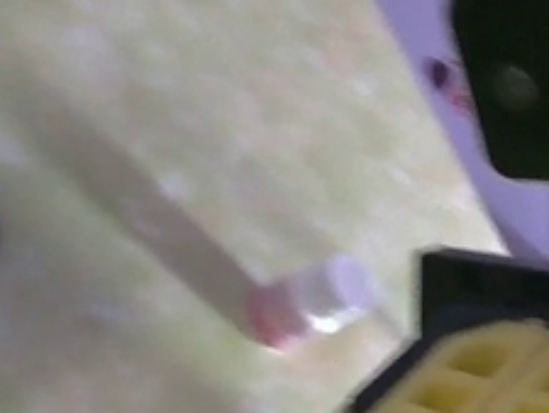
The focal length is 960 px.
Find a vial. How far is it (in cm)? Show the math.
Location: (291, 311)
Endpoints: (253, 326), (371, 280)
Size in pixels = √((371 - 253)² + (326 - 280)²) = 127 px
True size ≈ 5.4 cm
Depth = focal length · true size / size in pixels = 960 · 5.4 / 127 = 40.8 cm
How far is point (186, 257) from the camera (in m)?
0.398
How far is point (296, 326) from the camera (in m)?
0.400
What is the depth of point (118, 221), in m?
0.375
